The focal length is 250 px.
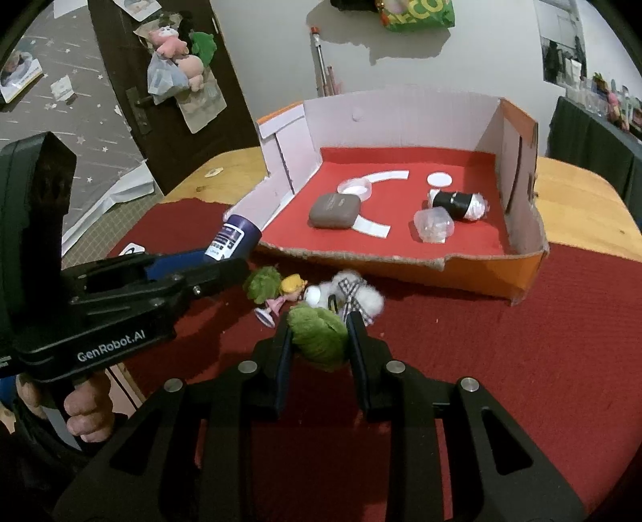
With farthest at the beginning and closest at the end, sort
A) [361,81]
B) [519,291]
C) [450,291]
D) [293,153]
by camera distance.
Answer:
[361,81] → [293,153] → [450,291] → [519,291]

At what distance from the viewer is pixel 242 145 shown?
1.462m

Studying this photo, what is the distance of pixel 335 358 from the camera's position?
0.101m

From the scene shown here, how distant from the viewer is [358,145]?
329mm

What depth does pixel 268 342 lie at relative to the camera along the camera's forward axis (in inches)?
3.69

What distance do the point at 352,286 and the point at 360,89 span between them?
1.291 metres

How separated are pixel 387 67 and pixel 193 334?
1.314 m

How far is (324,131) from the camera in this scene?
33.4 cm

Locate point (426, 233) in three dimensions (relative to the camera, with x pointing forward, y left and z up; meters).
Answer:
(0.204, -0.095, 0.020)

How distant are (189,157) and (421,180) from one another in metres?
1.247

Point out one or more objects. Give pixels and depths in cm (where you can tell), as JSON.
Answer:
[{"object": "green plush", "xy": [319, 337], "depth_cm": 9.9}, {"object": "red cloth", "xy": [522, 361]}]

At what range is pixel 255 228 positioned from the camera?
0.161 meters

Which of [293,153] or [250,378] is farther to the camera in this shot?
[293,153]

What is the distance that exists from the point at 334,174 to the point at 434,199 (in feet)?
0.541

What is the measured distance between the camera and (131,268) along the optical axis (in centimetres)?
13.5

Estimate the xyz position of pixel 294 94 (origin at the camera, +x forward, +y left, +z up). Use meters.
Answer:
(1.234, 0.147, 0.956)

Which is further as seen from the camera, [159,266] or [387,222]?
[387,222]

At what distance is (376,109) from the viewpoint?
0.282m
